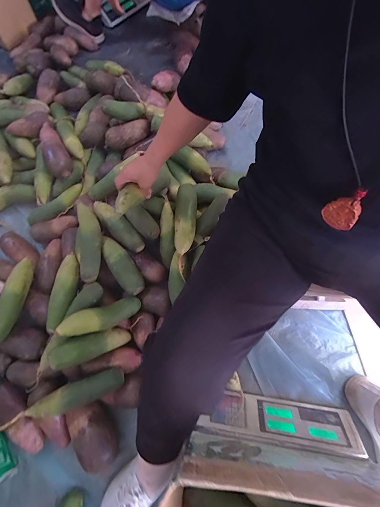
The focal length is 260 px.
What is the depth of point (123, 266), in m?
0.656
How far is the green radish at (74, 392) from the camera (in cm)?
56.7
